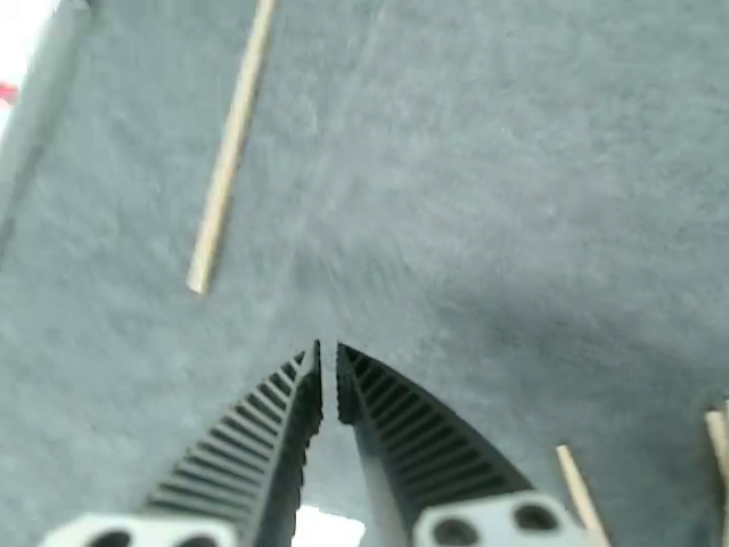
Input: Tell me whether the single chopstick at [234, 137] is closer to the camera than the spot at pixel [472, 381]. Answer yes or no.
Output: No
Input: Under 0.3 m from the camera, the spot at pixel [130, 369]? Answer yes or no.
Output: Yes
Input: What distance separates the spot at pixel [456, 88] from the camera? Report lengths in m.
Output: 0.252
Input: How far into the scene is the spot at pixel [300, 231], counting from the camera? Report lengths in m.
Output: 0.248
Input: Checking: how far is the spot at pixel [185, 349] from my camera right now? Report lengths in m.
Output: 0.244
Input: Quick sanity check: the spot at pixel [101, 339] more than 0.17 m out from the camera? Answer yes or no.
Output: Yes
